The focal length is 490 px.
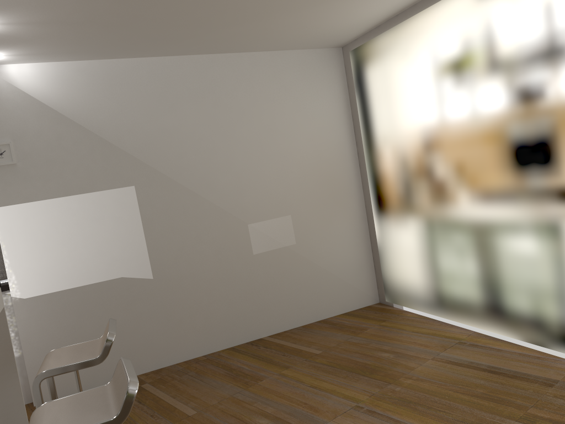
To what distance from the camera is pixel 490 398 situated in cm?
297

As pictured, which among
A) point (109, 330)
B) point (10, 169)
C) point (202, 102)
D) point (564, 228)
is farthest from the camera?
point (202, 102)

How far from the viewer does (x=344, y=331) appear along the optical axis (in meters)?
4.59

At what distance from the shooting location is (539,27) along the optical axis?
3.06 metres

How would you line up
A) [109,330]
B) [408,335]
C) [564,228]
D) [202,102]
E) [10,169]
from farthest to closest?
[202,102]
[408,335]
[10,169]
[564,228]
[109,330]

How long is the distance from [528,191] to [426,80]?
1278 millimetres

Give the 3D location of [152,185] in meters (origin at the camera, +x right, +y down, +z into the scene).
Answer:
(-1.16, -0.24, 4.36)

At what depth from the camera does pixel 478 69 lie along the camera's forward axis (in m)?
3.55

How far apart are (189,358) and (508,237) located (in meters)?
2.91

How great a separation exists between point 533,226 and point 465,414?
1.36 metres

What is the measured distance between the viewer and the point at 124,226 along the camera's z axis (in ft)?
14.0

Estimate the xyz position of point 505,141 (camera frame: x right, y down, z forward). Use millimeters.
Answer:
(1570, -499, 3442)

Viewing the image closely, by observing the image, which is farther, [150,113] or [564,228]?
[150,113]

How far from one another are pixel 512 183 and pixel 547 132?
442 mm

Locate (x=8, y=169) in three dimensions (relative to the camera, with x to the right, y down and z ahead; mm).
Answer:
(-2188, -342, 3908)

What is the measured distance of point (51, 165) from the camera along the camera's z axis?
403 centimetres

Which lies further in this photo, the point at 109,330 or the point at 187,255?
the point at 187,255

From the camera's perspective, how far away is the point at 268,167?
4.80m

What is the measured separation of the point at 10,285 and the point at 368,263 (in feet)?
11.1

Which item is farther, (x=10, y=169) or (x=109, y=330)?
(x=10, y=169)

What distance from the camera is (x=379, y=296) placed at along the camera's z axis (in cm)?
531

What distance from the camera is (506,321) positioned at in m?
3.72

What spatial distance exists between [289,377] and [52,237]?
2.24 metres
